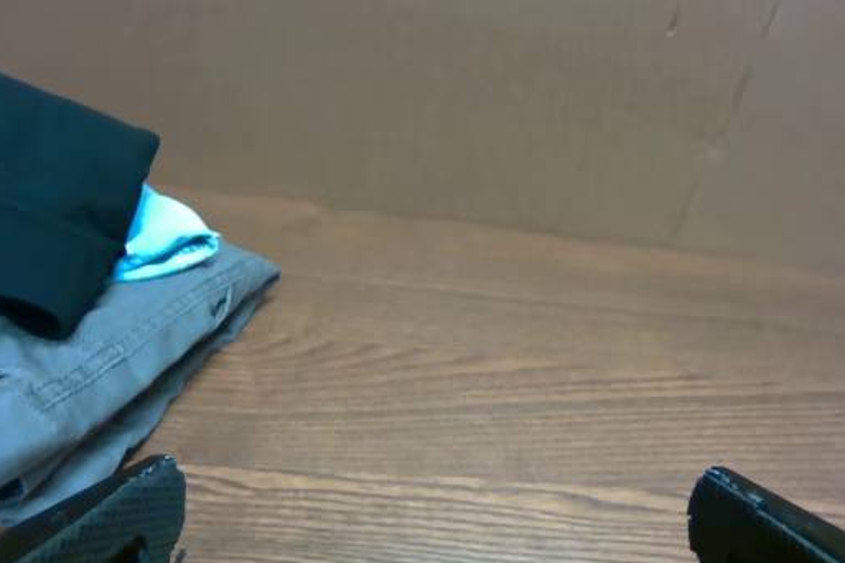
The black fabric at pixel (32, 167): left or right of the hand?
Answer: I'd say left.
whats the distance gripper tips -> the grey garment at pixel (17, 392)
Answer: 210 millimetres from the fingertips.
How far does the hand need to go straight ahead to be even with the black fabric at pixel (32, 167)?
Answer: 214 millimetres forward.
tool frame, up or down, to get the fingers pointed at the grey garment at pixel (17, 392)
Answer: Move the gripper down.
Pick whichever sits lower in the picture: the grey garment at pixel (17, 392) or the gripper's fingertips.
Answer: The gripper's fingertips are lower in the picture.
